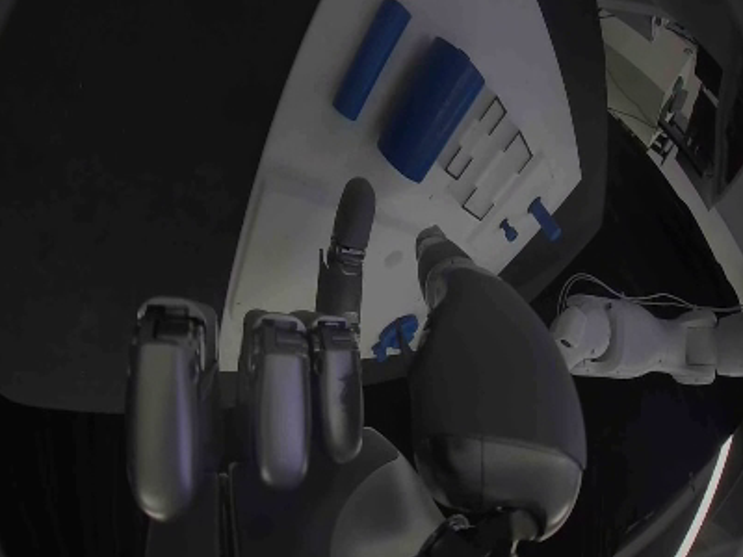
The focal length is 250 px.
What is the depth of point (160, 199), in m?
0.121
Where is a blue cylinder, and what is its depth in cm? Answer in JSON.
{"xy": [446, 82], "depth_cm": 10.4}
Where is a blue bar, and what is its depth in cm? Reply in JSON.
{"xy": [391, 17], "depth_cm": 8.7}
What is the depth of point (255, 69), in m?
0.099
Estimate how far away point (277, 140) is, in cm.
12.5
